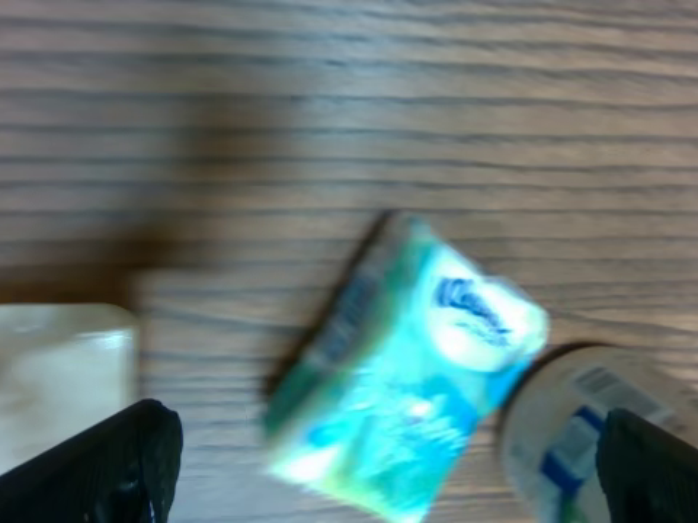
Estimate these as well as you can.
Prompt: Need to know how much deeper pixel 598,385 is than pixel 95,37. Answer in centimeters.
Response: 3 cm

Prompt: Kindly provide the distance between pixel 380,347 and pixel 598,385. Answer in centimeters.
Response: 8 cm

Prompt: Please report the distance between the lens and pixel 380,347. Answer in centimeters.
Response: 12 cm

Prompt: Quick one: depth of pixel 118,336? Answer in centimeters.
Response: 12 cm

Prompt: How much distance separates the camera from pixel 263,193? Answer in centimeters.
Response: 13 cm

Prompt: Range to pixel 90,217? Answer in centimeters.
Response: 12 cm

Prompt: What's the distance to pixel 74,411 from the camera position? Answer in centimeters.
Response: 12 cm

